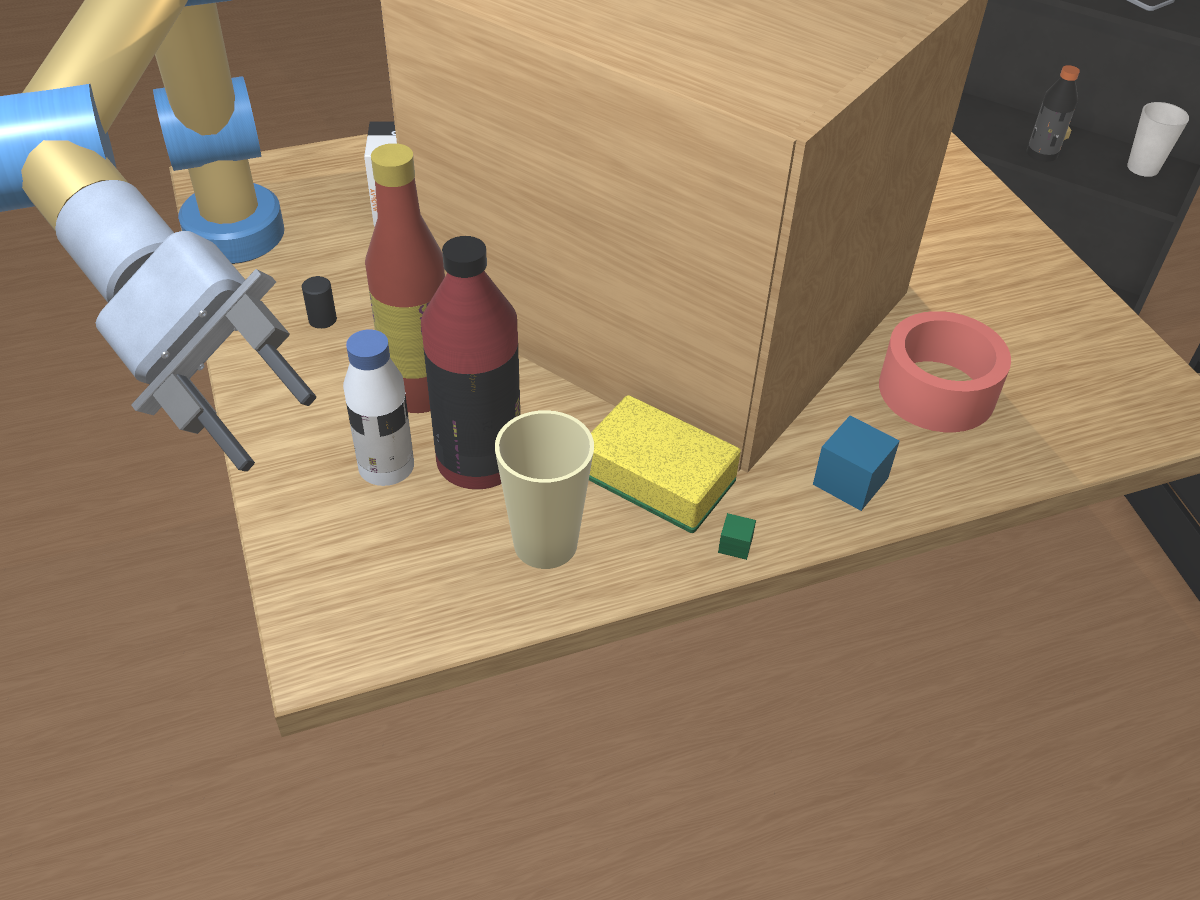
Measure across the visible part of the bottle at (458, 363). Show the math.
Physical size: about 6.7 cm
Endpoints: (426, 367), (518, 357)
Size in pixels = sqrt((518 - 426)^2 + (367 - 357)^2) = 93 px
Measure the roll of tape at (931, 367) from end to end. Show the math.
Physical size: about 9.6 cm
Endpoints: (887, 353), (1000, 390)
Size in pixels = sqrt((1000 - 887)^2 + (390 - 353)^2) = 119 px
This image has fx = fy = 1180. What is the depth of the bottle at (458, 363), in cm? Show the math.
Distance = focal length * physical size / size in pixels = 1180 * 6.7 / 93 = 85.0 cm
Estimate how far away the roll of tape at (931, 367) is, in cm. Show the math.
Distance = focal length * physical size / size in pixels = 1180 * 9.6 / 119 = 95.2 cm
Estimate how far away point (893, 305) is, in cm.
109.4
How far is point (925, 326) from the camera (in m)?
1.016
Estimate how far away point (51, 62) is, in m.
0.774
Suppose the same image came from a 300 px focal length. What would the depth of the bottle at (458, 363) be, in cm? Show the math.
Distance = focal length * physical size / size in pixels = 300 * 6.7 / 93 = 21.6 cm
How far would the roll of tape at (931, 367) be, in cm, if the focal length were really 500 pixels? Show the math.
Distance = focal length * physical size / size in pixels = 500 * 9.6 / 119 = 40.3 cm
